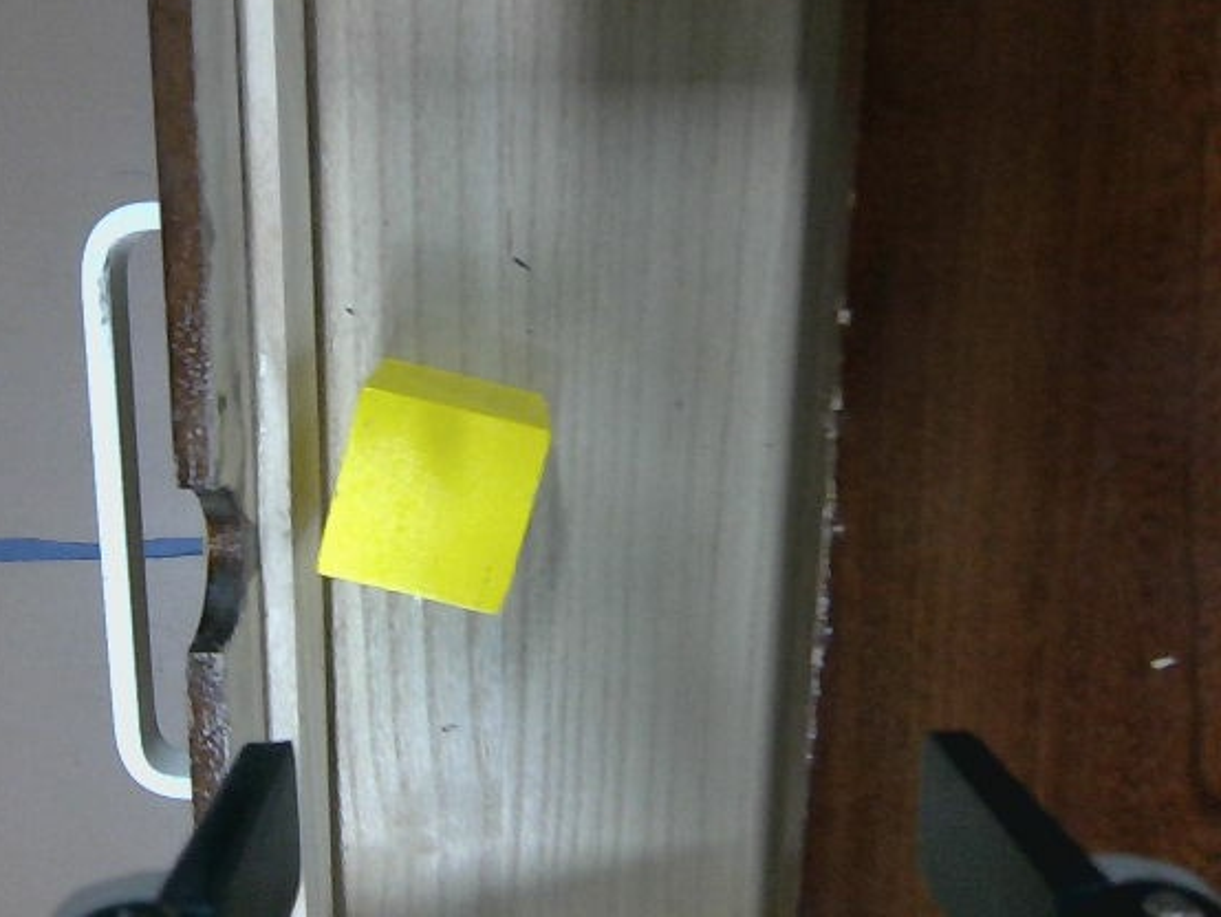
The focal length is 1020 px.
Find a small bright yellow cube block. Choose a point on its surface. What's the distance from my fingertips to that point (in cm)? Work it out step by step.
Where the fingertips would meet: pixel (600, 758), depth ≈ 16.0 cm
Small bright yellow cube block: pixel (444, 459), depth ≈ 24.4 cm
Ahead = object depth - fingertip depth = 24.4 - 16.0 = 8.4 cm
Right of the fingertips ≈ -3.1 cm
Down from the fingertips ≈ -4.1 cm
Total distance = sqrt(ahead^2 + right^2 + down^2) = sqrt(8.4^2 + (-3.1)^2 + (-4.1)^2) = 9.8 cm
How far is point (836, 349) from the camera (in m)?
0.21
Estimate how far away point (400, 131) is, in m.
0.27
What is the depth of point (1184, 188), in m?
0.21
